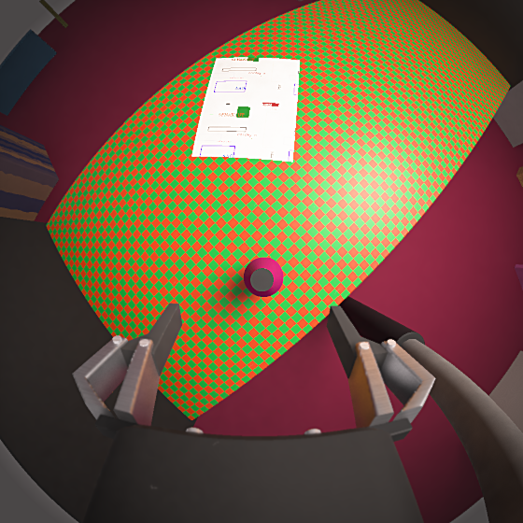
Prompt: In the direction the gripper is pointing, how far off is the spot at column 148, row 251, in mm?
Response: That'd be 331 millimeters.

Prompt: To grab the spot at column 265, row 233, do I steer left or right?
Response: Easy: right.

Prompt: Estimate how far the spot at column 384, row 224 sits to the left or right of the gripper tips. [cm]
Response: Around 25.8 centimeters right.

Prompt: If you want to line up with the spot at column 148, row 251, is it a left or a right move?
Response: Going by the photo, left.

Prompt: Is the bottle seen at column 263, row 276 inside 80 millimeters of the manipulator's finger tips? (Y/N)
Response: N

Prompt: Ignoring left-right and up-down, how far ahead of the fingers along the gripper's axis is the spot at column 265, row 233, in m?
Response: 0.325 meters more.

